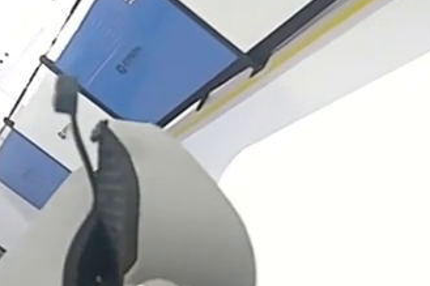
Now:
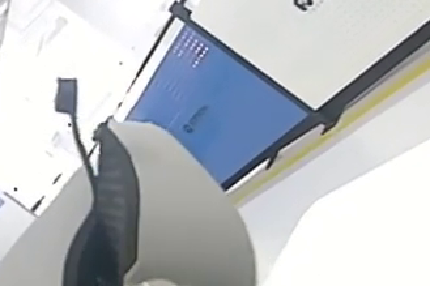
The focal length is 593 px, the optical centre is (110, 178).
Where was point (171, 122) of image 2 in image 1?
[107, 63]
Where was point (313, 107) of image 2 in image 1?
[242, 50]
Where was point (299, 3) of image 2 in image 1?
out of view
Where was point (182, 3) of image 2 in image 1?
out of view
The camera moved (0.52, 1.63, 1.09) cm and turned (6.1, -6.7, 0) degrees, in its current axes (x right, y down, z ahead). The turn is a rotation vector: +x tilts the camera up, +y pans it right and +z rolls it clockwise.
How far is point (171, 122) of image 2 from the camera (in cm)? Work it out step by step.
Same point in image 1: (107, 63)
Lens distortion: small
Without the rotation = (107, 63) rotated by (-6.1, 6.7, 0) degrees = (176, 127)
Shift in x = 176 − 171 = 5 px, too small to triangulate
Estimated depth ≈ 389.0 cm
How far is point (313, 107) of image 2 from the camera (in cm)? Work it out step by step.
Same point in image 1: (242, 50)
Lens distortion: small
Without the rotation = (242, 50) rotated by (-6.1, 6.7, 0) degrees = (314, 112)
Shift in y = 112 − 107 = 5 px, too small to triangulate
Estimated depth ≈ 321.1 cm
